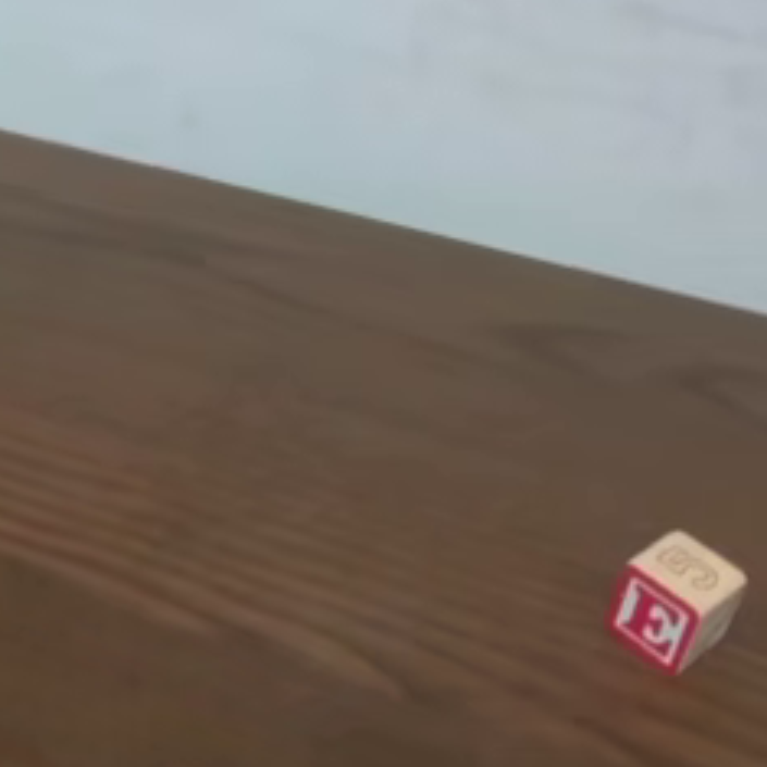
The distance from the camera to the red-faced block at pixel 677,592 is 339 mm.
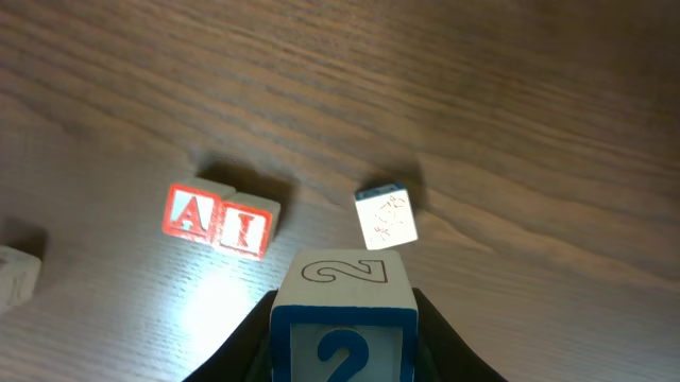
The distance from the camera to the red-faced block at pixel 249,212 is 195 mm.
